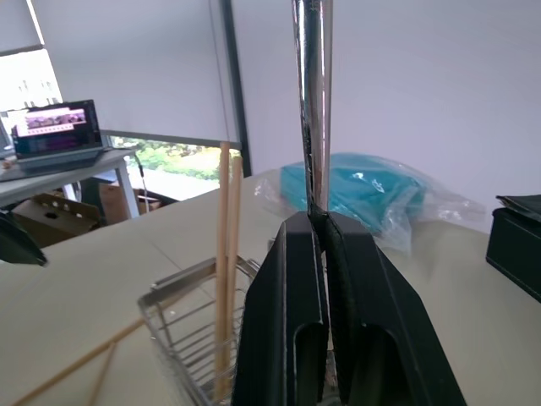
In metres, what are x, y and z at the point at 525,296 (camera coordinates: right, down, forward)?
(0.305, 0.110, 0.387)

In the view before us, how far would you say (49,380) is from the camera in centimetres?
33.5

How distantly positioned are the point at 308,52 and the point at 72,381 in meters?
0.390

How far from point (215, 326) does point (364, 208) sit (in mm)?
335

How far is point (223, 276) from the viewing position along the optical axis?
10.17 inches

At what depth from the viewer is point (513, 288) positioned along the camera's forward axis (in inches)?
15.75

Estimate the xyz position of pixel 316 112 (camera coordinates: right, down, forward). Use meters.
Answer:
(0.013, -0.022, 0.083)

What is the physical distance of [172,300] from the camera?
0.810 ft

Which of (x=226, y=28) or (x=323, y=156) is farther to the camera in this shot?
(x=226, y=28)

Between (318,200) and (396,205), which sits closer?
(318,200)

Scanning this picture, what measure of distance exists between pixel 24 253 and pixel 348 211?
420mm

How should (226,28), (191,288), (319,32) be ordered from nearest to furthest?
(319,32) < (191,288) < (226,28)

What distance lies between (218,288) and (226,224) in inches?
1.97

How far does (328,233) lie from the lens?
0.084 m

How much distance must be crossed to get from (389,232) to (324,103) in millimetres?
466

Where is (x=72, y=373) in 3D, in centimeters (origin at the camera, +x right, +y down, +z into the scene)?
(-19.8, 17.5, 33.9)

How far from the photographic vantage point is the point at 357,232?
0.260 ft

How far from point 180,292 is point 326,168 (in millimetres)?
195

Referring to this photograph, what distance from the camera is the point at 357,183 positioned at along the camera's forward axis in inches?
20.33

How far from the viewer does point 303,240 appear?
75 mm

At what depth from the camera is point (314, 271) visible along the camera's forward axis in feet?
0.219

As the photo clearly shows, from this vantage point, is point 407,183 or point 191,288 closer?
point 191,288

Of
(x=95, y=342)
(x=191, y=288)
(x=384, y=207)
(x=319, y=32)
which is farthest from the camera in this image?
(x=384, y=207)
